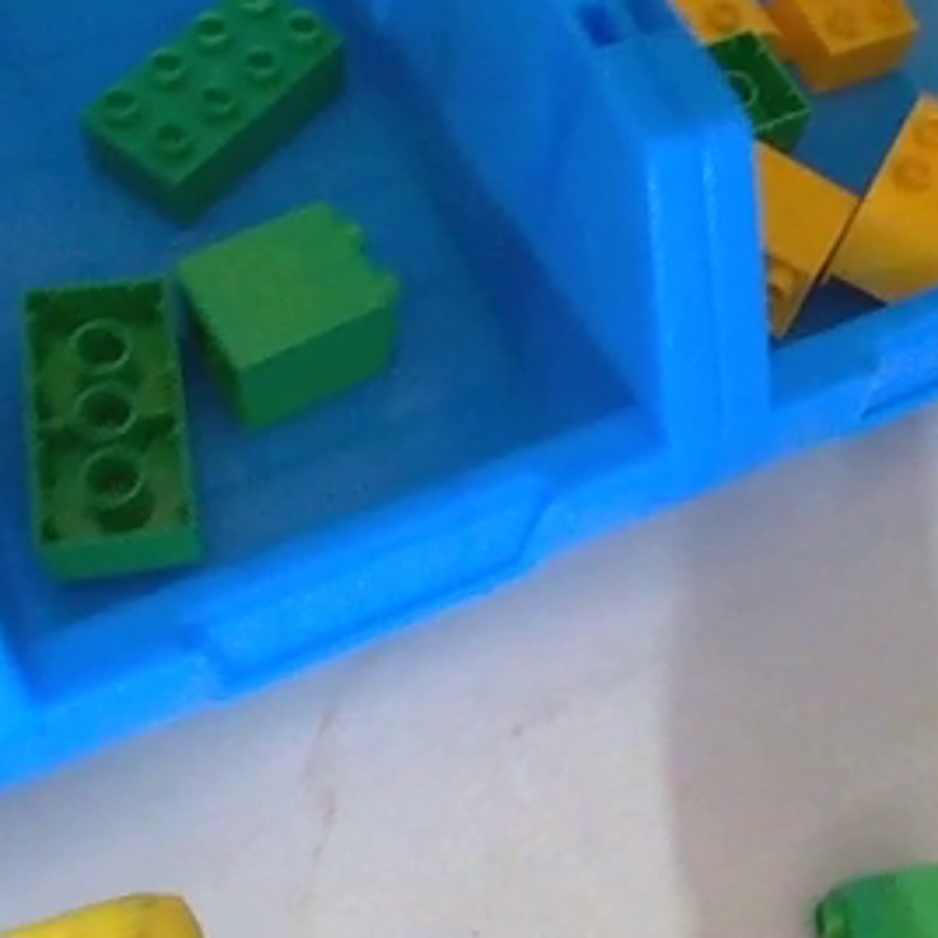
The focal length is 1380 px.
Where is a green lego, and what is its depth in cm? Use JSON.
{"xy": [253, 68], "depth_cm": 34.6}
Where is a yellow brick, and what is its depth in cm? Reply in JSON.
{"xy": [929, 211], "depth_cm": 34.4}
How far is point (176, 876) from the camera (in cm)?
28.1
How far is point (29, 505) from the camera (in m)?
0.298
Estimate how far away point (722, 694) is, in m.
0.321
